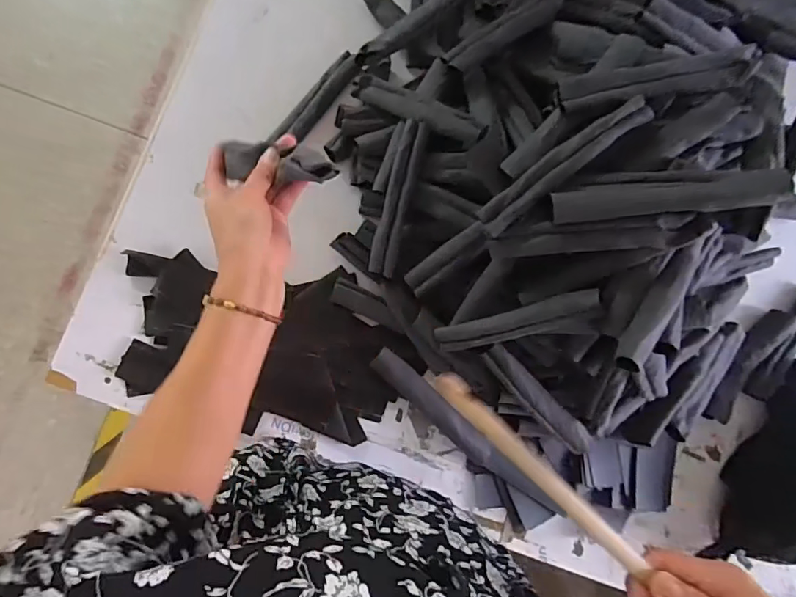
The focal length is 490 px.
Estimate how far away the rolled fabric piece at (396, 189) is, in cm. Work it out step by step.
Endpoints: (418, 122), (378, 276)
Physical size ≈ 19.7 cm
Size in the image = sqrt((418 - 378)^2 + (276 - 122)^2) = 159 px
Depth = focal length * physical size / size in the image = 490 * 19.7 / 159 = 60.7 cm
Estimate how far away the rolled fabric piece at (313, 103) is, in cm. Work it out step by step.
Endpoints: (350, 52), (269, 144)
Physical size ≈ 16.5 cm
Size in the image = sqrt((350 - 269)^2 + (144 - 52)^2) = 123 px
Depth = focal length * physical size / size in the image = 490 * 16.5 / 123 = 65.7 cm
